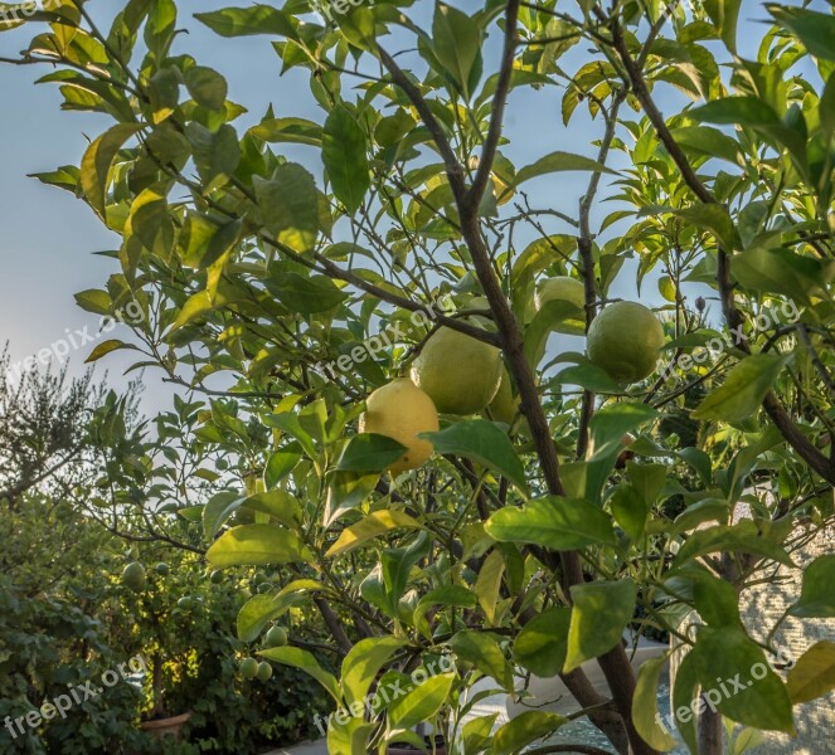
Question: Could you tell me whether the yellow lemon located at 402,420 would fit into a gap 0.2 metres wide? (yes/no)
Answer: yes

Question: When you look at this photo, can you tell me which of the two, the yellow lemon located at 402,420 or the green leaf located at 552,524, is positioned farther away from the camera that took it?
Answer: the yellow lemon

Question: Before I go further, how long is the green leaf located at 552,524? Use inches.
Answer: 4 inches

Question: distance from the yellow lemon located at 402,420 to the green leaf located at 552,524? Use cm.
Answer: 26 centimetres

